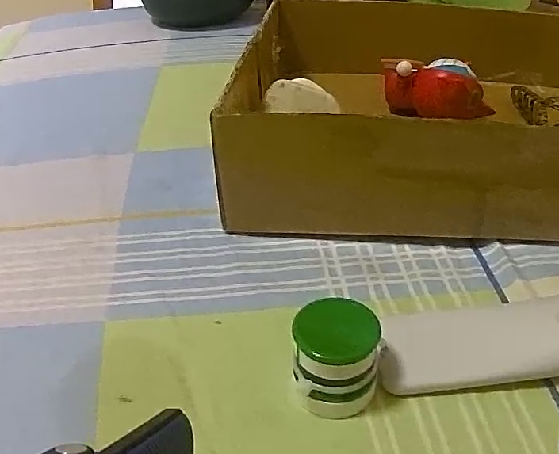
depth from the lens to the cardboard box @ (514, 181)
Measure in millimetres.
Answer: About 254 millimetres from the camera.
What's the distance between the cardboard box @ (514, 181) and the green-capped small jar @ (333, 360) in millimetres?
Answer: About 128 millimetres apart.
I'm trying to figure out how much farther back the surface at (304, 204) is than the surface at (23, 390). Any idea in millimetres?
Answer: By about 60 millimetres.
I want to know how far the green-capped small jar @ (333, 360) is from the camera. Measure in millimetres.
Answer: The camera is 188 millimetres from the green-capped small jar @ (333, 360).
